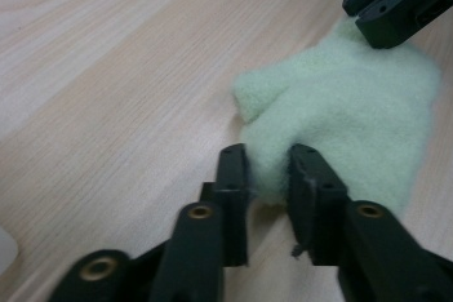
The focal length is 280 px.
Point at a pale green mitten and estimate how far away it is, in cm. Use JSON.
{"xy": [341, 100], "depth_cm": 9.7}
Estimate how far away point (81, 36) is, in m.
0.146
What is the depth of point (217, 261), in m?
0.053
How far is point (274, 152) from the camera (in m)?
0.092
